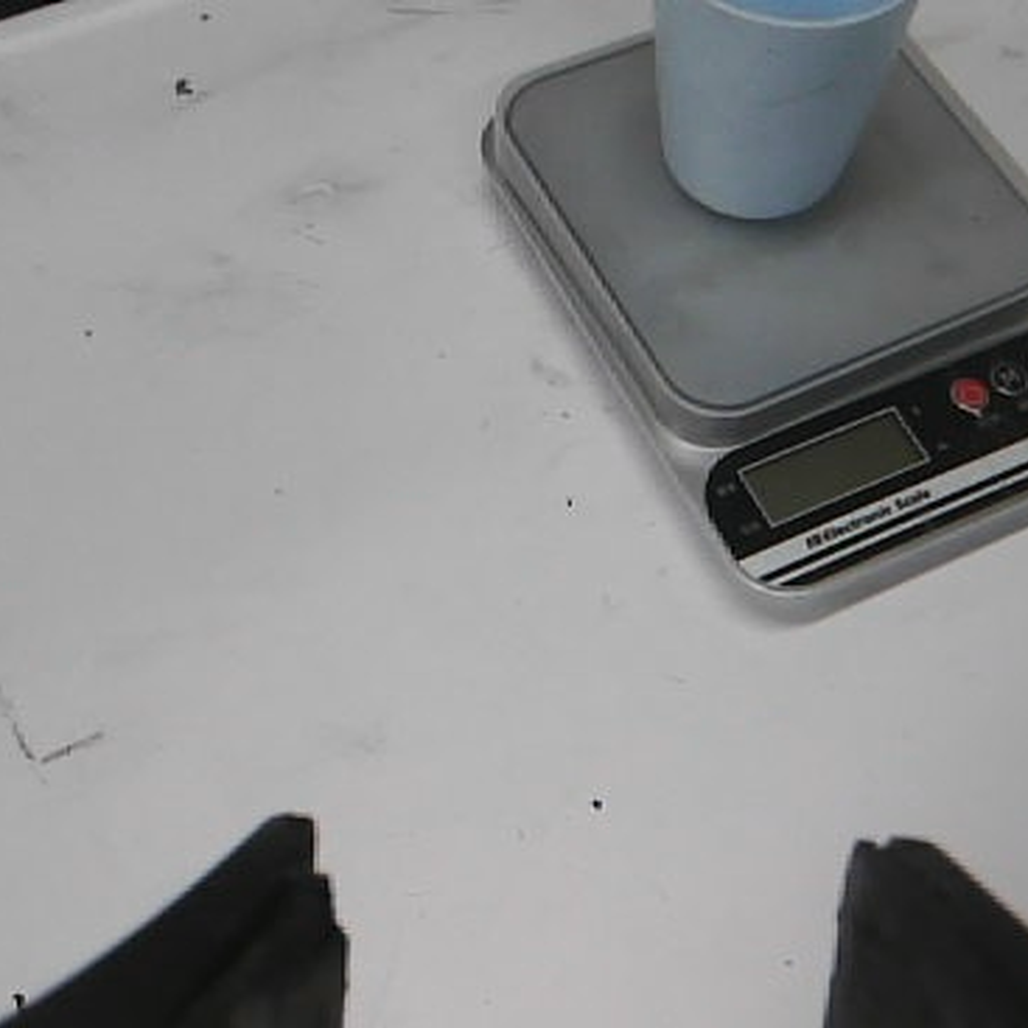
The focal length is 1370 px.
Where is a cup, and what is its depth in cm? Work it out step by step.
Pixel: (774, 99)
Endpoints: (659, 110), (872, 110)
Apparent size = 872 - 659 = 213 px
Physical size ≈ 6.0 cm
Distance from the camera = focal length * physical size / apparent size = 1370 * 6.0 / 213 = 38.6 cm
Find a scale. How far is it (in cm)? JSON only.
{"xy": [836, 278], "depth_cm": 41.3}
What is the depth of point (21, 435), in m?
0.419
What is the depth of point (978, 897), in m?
0.102
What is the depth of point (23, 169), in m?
0.467
